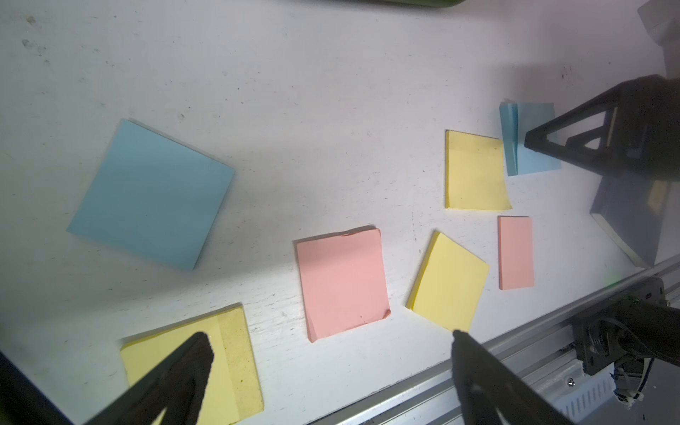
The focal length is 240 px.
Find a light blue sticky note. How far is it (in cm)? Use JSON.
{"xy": [157, 191], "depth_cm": 17.0}
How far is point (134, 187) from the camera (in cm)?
16.6
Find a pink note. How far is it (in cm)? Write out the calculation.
Position in the image: (338, 261)
Edges: (302, 291), (385, 279)
Size in pixels = √((385 - 302)² + (291 - 279)²) = 84 px
Physical size ≈ 7.6 cm
Distance = focal length · physical size / size in pixels = 240 · 7.6 / 84 = 21.7 cm
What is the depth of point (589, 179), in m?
0.326
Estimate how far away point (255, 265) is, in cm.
18.9
